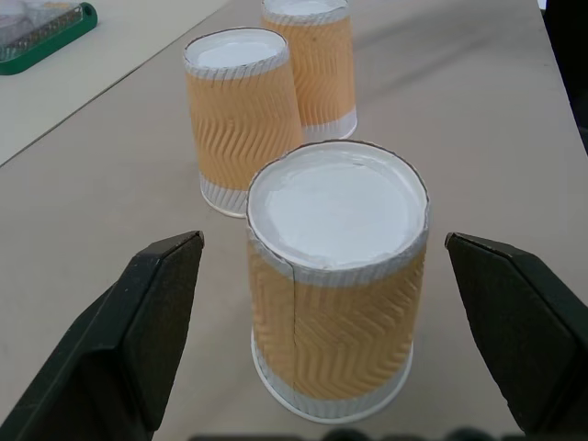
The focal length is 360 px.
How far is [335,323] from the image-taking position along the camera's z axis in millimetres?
96

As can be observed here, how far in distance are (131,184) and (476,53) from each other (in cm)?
33.8

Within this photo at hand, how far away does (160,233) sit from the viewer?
211 mm

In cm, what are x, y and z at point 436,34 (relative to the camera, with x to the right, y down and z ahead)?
(15.5, -20.4, 39.0)

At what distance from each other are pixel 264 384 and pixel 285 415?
0.015 meters

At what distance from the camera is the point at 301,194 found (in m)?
0.103

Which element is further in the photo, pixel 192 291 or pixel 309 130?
pixel 309 130

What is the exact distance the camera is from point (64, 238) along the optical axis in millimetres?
213

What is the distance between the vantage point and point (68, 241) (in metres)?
0.211

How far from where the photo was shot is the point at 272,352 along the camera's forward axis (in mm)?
120

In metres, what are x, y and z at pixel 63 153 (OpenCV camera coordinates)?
(-0.176, -0.052, 0.274)

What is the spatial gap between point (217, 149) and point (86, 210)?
4.07 inches

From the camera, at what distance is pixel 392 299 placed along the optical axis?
0.094 metres

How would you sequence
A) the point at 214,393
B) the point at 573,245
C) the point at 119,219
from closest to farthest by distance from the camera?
1. the point at 214,393
2. the point at 573,245
3. the point at 119,219

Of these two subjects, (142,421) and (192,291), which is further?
(192,291)

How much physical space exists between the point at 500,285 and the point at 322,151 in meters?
0.063

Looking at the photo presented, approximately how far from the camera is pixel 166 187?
9.41 inches

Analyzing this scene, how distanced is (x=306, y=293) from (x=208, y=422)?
3.36 inches

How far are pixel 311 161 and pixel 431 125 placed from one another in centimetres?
19.4

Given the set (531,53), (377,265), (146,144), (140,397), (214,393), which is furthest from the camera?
(531,53)

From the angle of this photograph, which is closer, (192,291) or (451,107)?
(192,291)

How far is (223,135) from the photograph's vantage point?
0.184 metres

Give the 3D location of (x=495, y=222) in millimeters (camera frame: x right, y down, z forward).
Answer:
(113, 1, 202)
